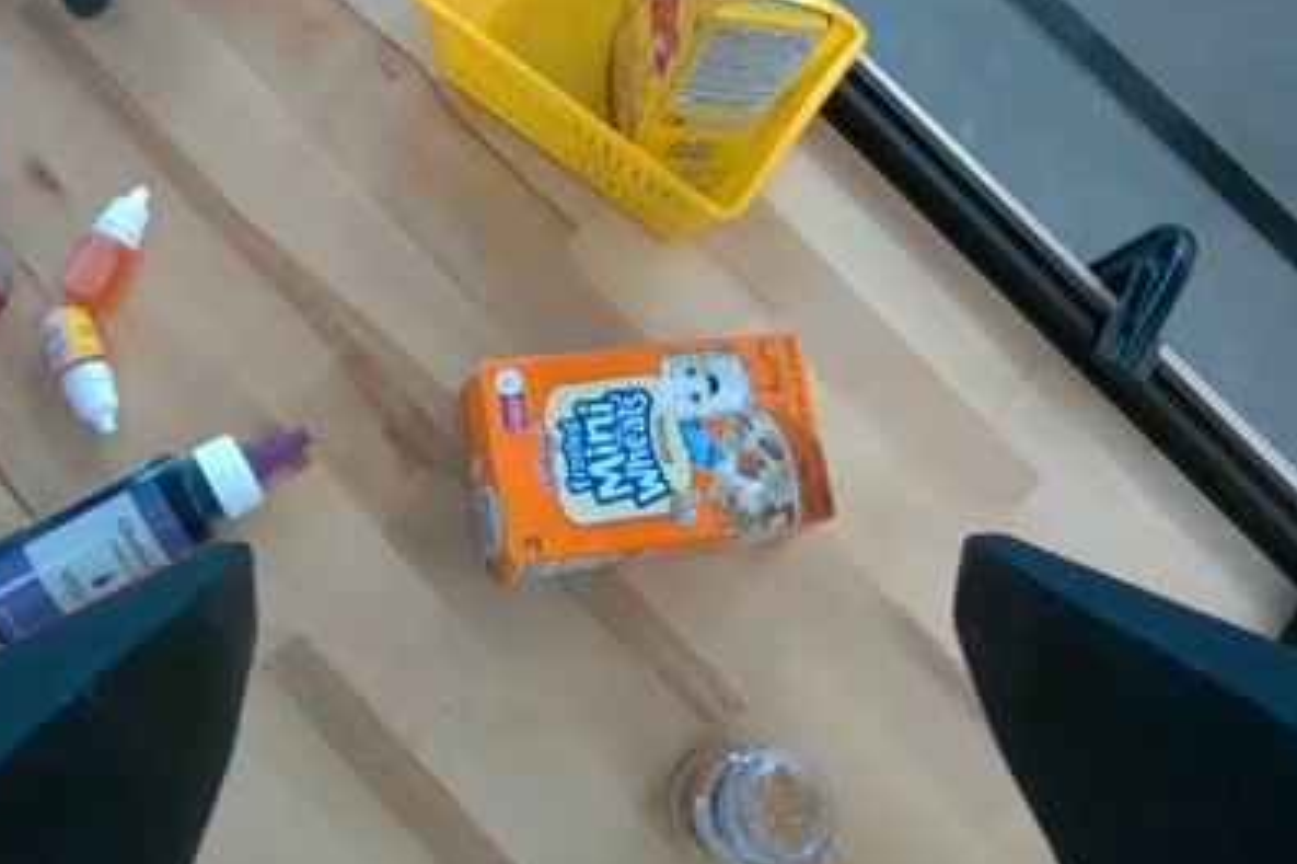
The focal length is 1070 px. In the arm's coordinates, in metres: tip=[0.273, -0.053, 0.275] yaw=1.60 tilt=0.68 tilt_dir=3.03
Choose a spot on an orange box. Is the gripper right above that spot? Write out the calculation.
Orange box: pixel (645, 454)
Where the gripper would land: (471, 705)
Offset right in the image ≈ 0.057 m
Offset up in the image ≈ 0.084 m
Image right, in the arm's axes = (cos(yaw), sin(yaw)) = (cos(1.60), sin(1.60)) = (-0.029, 1.000)
Image up, in the arm's axes = (-sin(yaw), cos(yaw)) = (-1.000, -0.029)
Move = offset right × image right + offset up × image up = 0.057 × (-0.029, 1.000) + 0.084 × (-1.000, -0.029) = (-0.086, 0.055) m
Target = tip + move = (0.273, -0.053) + (-0.086, 0.055) = (0.187, 0.002) m
Length of the move = √((-0.086)² + 0.055²) = 0.102 m
Lined up (within 0.02 m)? 0.102 ≥ 0.02, so no
